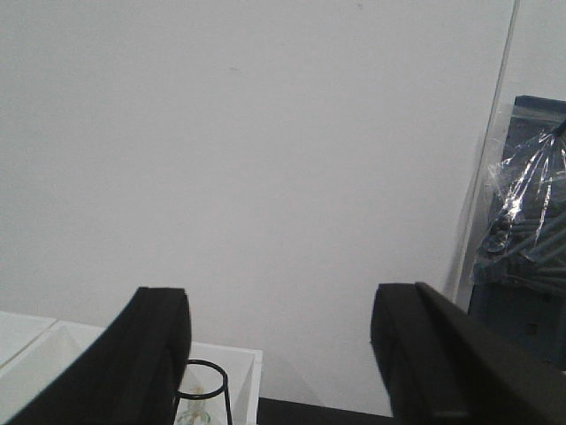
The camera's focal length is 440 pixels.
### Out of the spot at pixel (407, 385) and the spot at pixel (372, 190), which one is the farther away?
spot at pixel (372, 190)

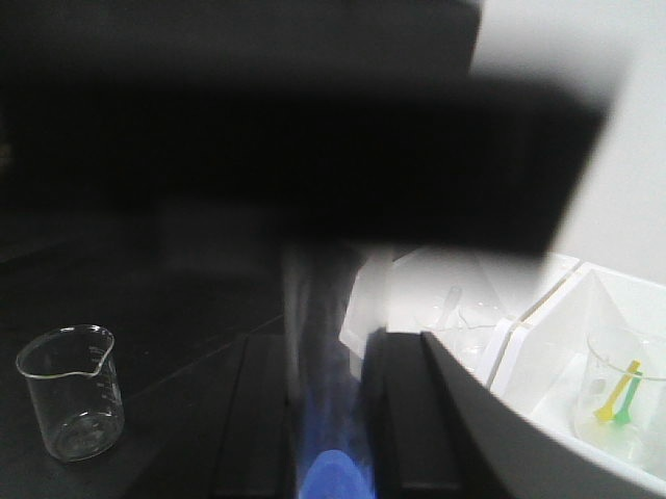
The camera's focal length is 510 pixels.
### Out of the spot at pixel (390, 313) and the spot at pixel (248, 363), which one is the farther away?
spot at pixel (390, 313)

